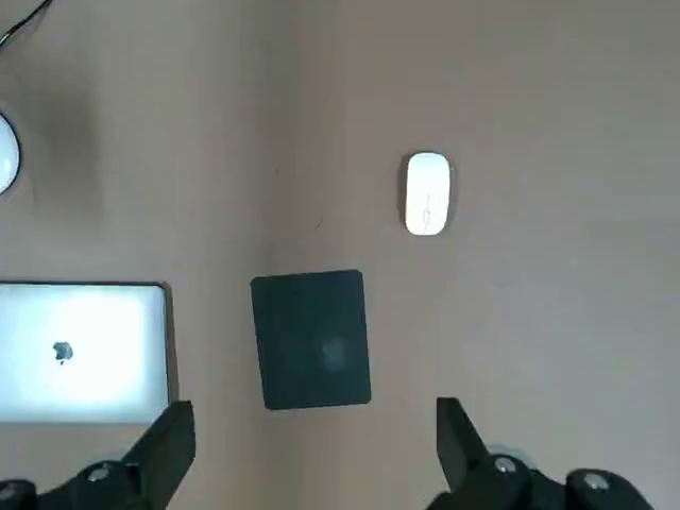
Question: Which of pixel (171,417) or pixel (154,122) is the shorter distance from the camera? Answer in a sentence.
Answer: Out of pixel (171,417) and pixel (154,122), closest to the camera is pixel (171,417).

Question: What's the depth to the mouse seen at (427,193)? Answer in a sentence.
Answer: The distance from the camera to the mouse seen at (427,193) is 574 mm.

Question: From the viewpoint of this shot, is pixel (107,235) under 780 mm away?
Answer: yes

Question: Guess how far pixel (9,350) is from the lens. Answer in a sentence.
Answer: Pixel (9,350) has a depth from the camera of 619 mm.

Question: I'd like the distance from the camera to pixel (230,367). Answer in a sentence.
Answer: The distance from the camera to pixel (230,367) is 623 mm.

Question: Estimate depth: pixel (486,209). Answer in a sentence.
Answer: The distance between the camera and pixel (486,209) comes out to 587 mm.

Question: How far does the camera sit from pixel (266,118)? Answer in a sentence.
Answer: The estimated depth of pixel (266,118) from the camera is 573 mm.

